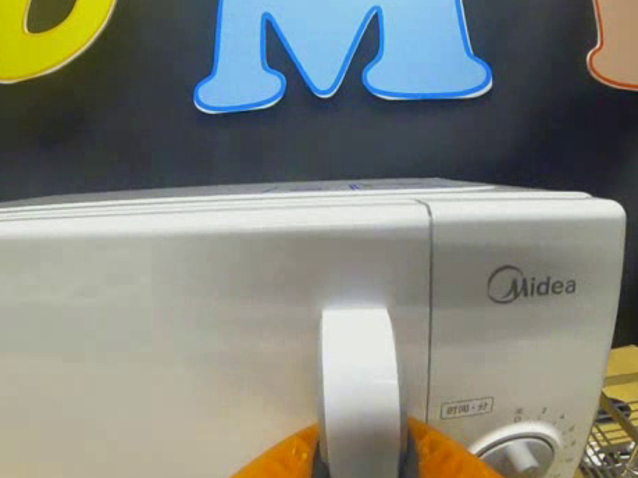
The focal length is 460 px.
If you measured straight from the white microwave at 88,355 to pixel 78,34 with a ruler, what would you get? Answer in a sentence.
My estimate is 56.4 cm.
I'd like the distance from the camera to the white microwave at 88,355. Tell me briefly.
Maybe 12.6 cm.
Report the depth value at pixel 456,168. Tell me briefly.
Around 46.0 cm.
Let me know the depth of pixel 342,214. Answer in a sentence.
It's roughly 12.1 cm from the lens.
